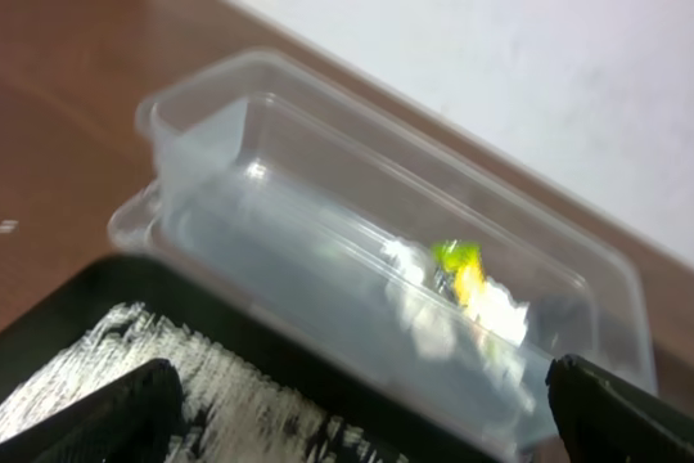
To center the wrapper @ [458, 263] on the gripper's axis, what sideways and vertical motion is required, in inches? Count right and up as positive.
[2.7, -3.1]
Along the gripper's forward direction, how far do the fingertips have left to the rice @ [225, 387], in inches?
4.1
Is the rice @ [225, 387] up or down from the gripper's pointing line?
down
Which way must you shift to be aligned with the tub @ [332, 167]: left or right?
left
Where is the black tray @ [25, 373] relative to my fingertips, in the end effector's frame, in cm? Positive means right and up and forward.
[-16.4, -7.9, 7.9]
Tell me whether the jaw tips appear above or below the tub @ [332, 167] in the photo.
below
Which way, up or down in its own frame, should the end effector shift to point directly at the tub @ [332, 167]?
down
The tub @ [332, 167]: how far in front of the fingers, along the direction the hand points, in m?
0.267
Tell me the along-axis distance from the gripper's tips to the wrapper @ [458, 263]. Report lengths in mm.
186
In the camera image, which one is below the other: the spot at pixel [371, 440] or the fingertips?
the spot at pixel [371, 440]
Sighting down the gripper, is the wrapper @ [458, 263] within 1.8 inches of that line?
no
